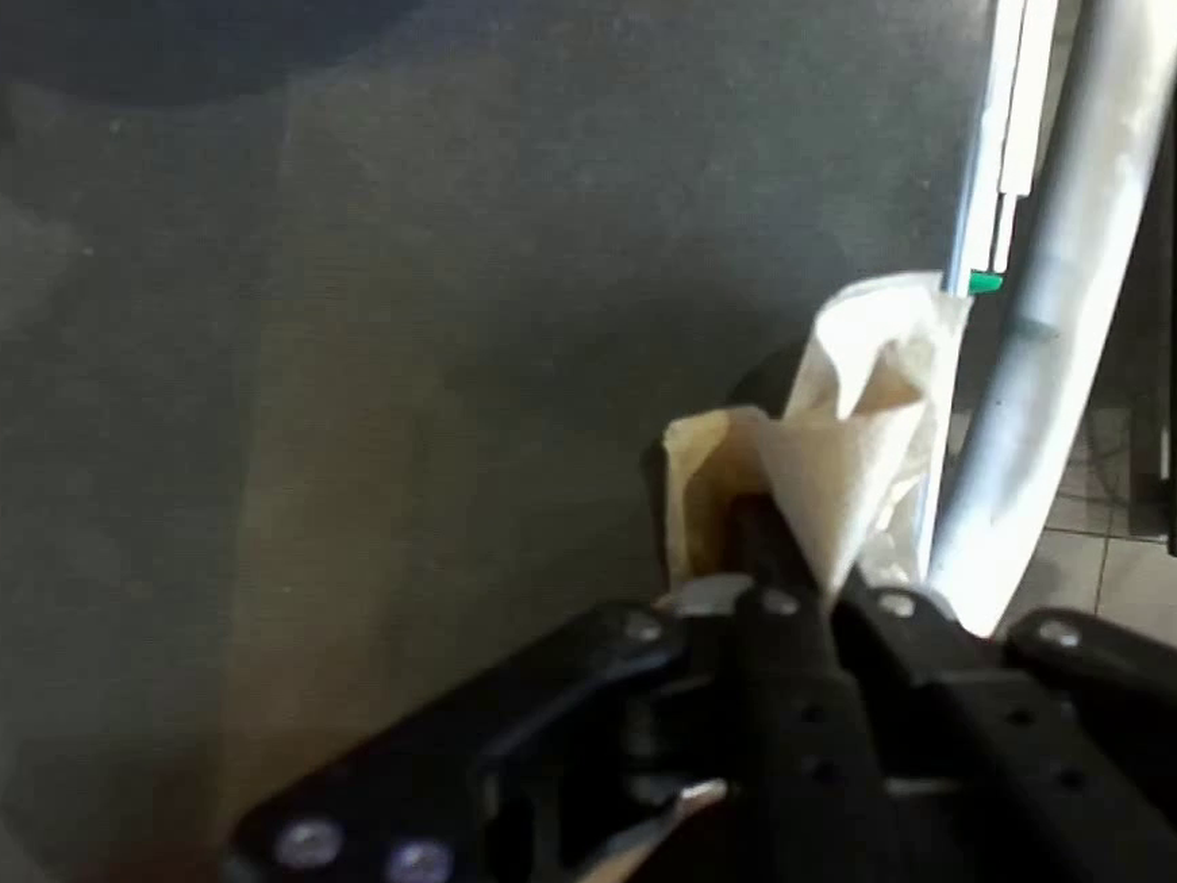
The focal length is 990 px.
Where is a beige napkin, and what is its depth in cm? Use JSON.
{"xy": [838, 457], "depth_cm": 13.8}
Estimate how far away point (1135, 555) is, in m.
1.04
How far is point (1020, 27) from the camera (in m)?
0.21
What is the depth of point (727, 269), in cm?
17.1
